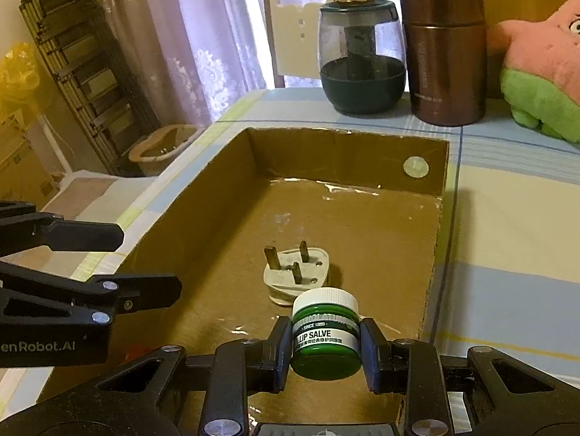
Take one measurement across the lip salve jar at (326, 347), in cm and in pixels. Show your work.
Real size ≈ 3.6 cm
Edge pixels: (326, 287), (326, 381)
Apparent size = 381 - 287 = 94 px
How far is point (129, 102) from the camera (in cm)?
180.9
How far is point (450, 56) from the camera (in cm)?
37.0
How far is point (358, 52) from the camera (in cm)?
42.5
